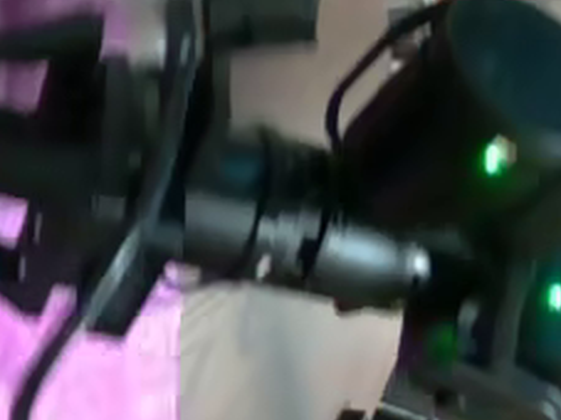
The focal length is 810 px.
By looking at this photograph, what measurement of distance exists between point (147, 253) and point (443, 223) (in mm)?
93

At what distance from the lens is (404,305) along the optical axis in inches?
12.01

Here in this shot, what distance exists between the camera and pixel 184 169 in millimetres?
253

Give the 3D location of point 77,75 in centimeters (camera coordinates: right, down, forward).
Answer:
(-7.0, -4.6, 27.1)

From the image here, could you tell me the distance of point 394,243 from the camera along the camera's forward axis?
0.946ft

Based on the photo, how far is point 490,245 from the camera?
27.5 centimetres

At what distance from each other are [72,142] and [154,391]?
23.8 cm

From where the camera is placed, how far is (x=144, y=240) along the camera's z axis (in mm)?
246

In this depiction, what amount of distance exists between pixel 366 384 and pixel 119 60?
70.9 cm

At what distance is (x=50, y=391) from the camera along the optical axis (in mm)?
354

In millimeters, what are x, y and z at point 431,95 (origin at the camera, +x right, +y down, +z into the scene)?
(40, -31, 231)

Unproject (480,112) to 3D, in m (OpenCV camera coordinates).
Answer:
(0.051, -0.025, 0.224)

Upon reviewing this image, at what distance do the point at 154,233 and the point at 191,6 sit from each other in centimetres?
7.2

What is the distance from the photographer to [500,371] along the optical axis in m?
0.286

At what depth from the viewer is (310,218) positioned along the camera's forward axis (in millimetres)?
274

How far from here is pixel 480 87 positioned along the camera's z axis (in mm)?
223
